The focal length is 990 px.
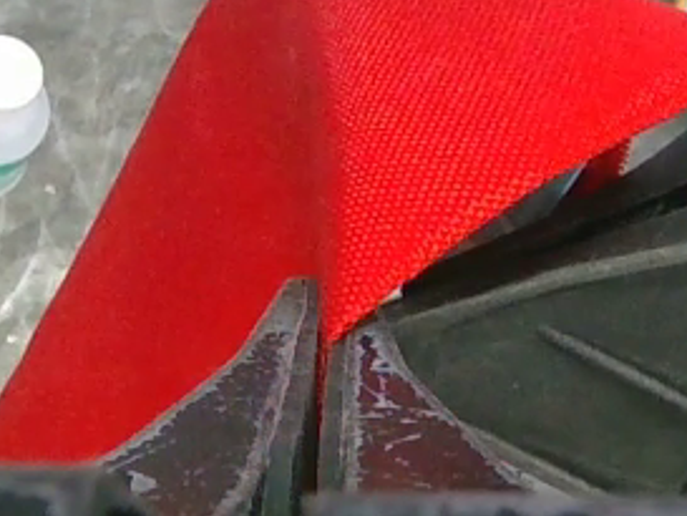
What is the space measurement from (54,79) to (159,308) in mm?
310

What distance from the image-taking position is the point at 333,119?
0.145 meters

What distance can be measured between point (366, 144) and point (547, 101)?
0.026m

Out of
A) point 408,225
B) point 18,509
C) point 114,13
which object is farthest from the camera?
point 114,13

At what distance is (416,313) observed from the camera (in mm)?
165

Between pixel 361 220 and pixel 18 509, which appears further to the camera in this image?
pixel 361 220

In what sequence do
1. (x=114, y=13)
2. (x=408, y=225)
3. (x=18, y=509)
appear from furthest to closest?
(x=114, y=13) → (x=408, y=225) → (x=18, y=509)

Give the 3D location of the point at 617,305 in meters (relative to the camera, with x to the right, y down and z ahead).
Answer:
(0.047, 0.008, 0.169)

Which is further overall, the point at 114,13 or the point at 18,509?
the point at 114,13

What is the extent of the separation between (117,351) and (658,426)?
10.2 cm

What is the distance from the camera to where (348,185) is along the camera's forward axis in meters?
0.135

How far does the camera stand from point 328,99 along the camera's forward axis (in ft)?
0.487

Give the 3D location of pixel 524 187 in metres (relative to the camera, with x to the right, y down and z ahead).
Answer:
(0.023, -0.009, 0.126)

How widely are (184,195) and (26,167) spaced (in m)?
0.285

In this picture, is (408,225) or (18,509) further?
(408,225)

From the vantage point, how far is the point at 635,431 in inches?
6.96

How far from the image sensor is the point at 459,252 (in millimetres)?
178

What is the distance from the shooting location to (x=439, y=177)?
12.9cm

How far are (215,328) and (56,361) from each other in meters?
0.051

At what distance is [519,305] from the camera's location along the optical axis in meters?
0.167

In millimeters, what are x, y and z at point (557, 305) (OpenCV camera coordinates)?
(36, 8, 168)

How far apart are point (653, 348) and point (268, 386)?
92mm

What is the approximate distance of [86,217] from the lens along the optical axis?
0.460 meters
